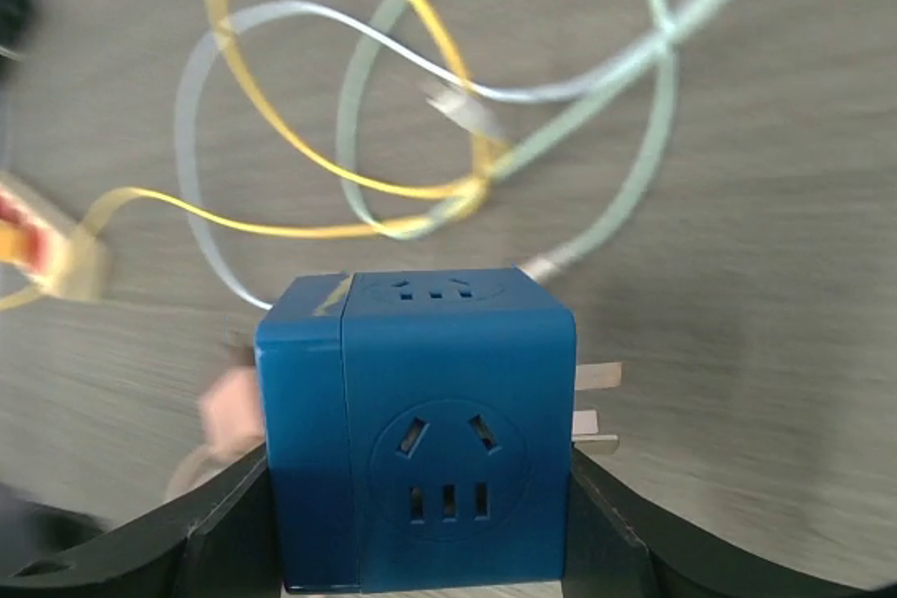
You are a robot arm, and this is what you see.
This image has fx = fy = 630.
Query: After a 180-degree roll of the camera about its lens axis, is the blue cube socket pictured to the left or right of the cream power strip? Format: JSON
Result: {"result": "left"}
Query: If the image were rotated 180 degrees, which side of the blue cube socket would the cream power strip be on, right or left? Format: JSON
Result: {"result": "right"}
